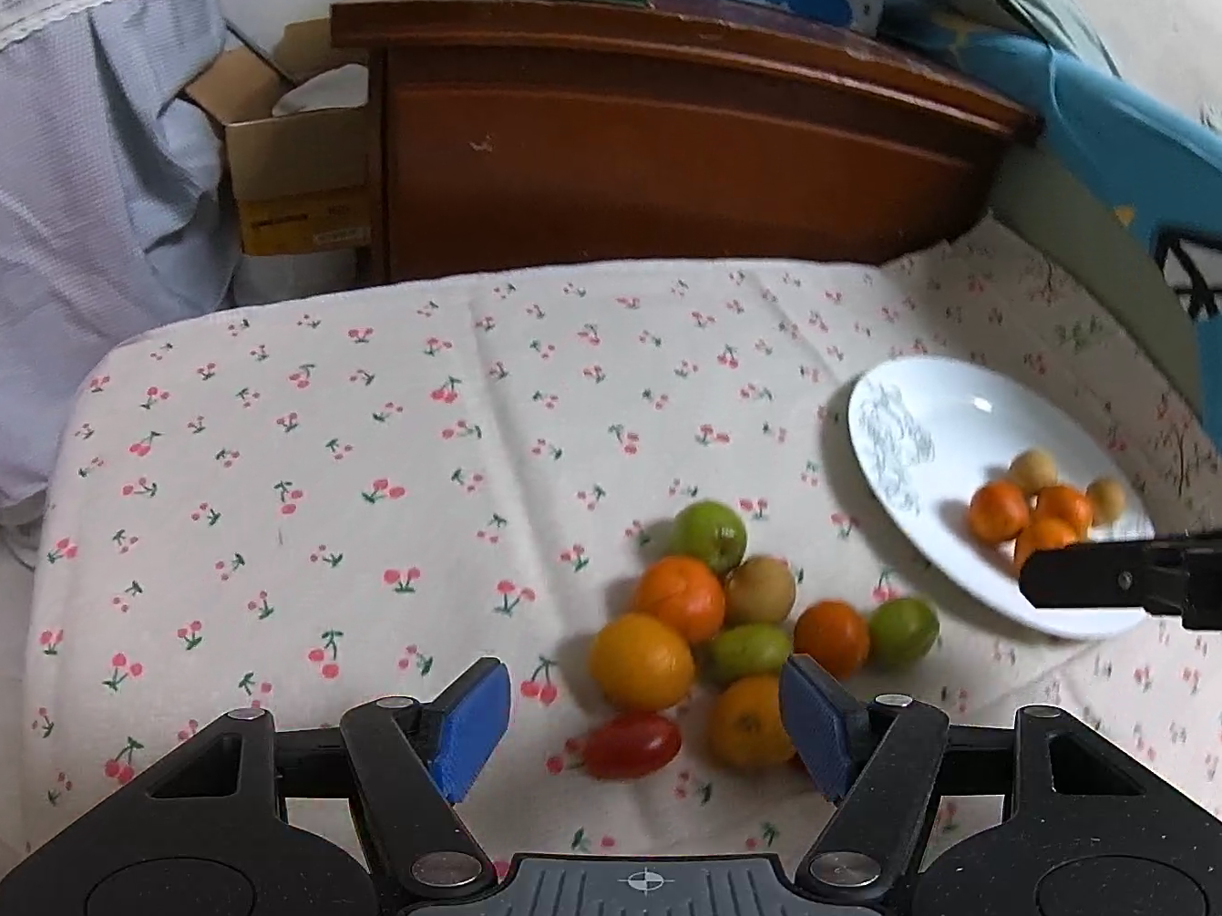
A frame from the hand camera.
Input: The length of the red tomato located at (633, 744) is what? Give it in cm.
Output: 3.2 cm.
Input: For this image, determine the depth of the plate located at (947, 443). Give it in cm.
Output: 35.8 cm.
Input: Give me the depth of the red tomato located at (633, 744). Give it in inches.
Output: 8.0 in.
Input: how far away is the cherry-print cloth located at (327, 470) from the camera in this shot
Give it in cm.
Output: 27.1 cm.
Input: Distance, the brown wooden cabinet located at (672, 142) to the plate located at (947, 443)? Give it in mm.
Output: 257 mm.
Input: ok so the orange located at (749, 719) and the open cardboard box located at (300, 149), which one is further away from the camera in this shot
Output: The open cardboard box.
